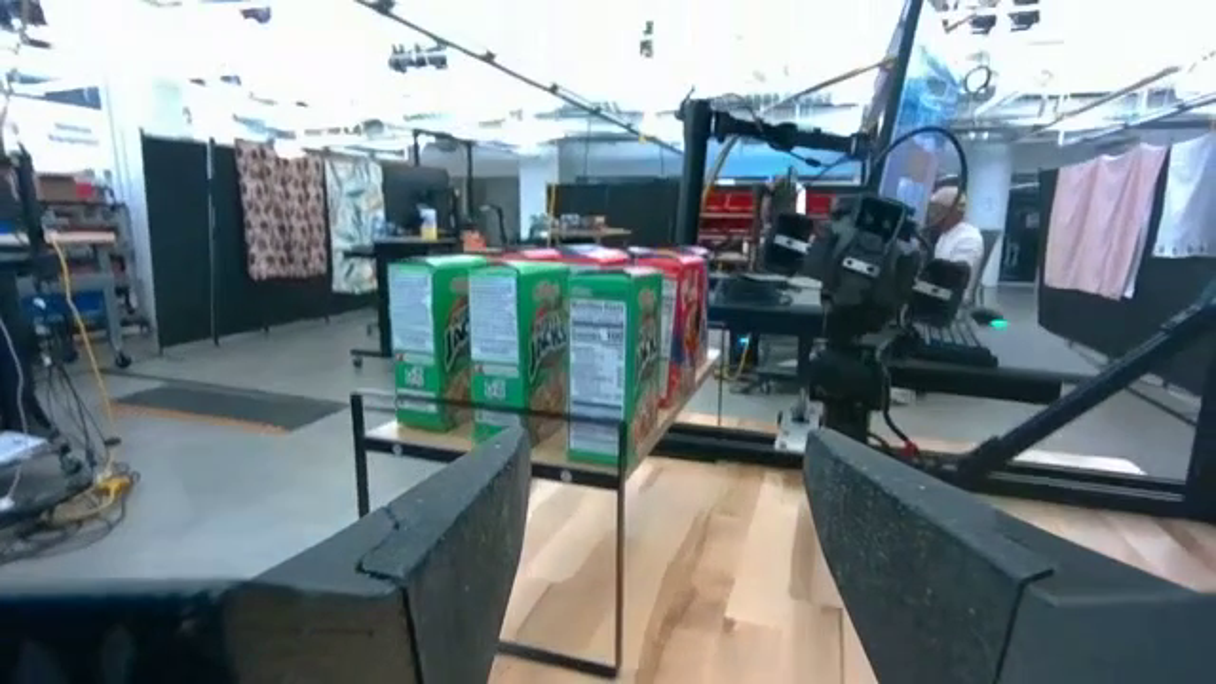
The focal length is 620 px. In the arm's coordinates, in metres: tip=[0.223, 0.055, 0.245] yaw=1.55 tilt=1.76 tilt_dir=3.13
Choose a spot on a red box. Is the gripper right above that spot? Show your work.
Red box: pixel (686, 276)
Going straight down, the gripper lands: below the image
Error right in the image ~ 0.047 m
Error up in the image ~ 0.403 m
Image right, in the arm's axes = (cos(yaw), sin(yaw)) = (cos(1.55), sin(1.55)) = (0.021, 1.000)
Image up, in the arm's axes = (-sin(yaw), cos(yaw)) = (-1.000, 0.021)
Move = error right * image right + error up * image up = 0.047 * (0.021, 1.000) + 0.403 * (-1.000, 0.021) = (-0.402, 0.055) m
New position = tip + move = (0.223, 0.055) + (-0.402, 0.055) = (-0.179, 0.110) m
Length of the move = sqrt((-0.402)**2 + 0.055**2) = 0.406 m
Lined up (within 0.02 m)? 0.406 >= 0.02, so no
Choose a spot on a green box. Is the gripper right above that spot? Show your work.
Green box: pixel (428, 278)
Going straight down, the gripper lands: below the image
Error right in the image ~ -0.140 m
Error up in the image ~ 0.320 m
Image right, in the arm's axes = (cos(yaw), sin(yaw)) = (cos(1.55), sin(1.55)) = (0.021, 1.000)
Image up, in the arm's axes = (-sin(yaw), cos(yaw)) = (-1.000, 0.021)
Move = error right * image right + error up * image up = -0.140 * (0.021, 1.000) + 0.320 * (-1.000, 0.021) = (-0.323, -0.133) m
New position = tip + move = (0.223, 0.055) + (-0.323, -0.133) = (-0.100, -0.078) m
Length of the move = sqrt((-0.323)**2 + (-0.133)**2) = 0.349 m
Lined up (within 0.02 m)? 0.349 >= 0.02, so no
